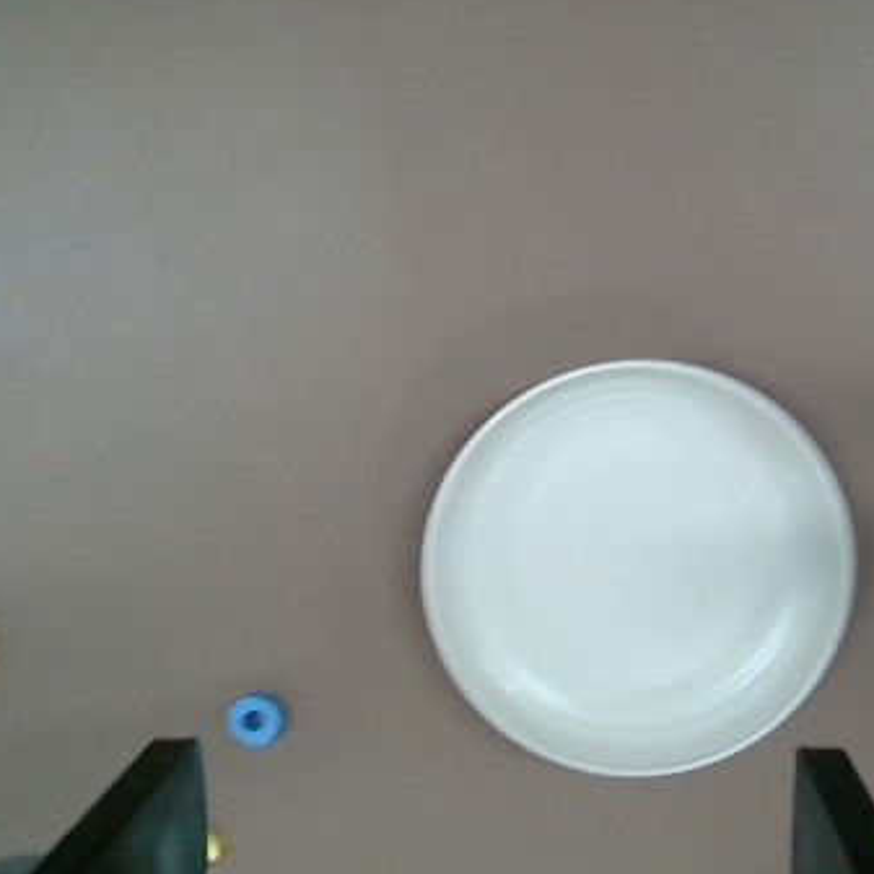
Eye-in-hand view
Relative to the gripper, how far over to the left or right is the beige plate at (x=636, y=566) (cm)? Tell me briefly.
Answer: 4.4 cm right.
From the tips of the fingers, how far forward along the approach axis is the beige plate at (x=636, y=566) (cm)? Tell me briefly.
Answer: 31.6 cm in the pointing direction.
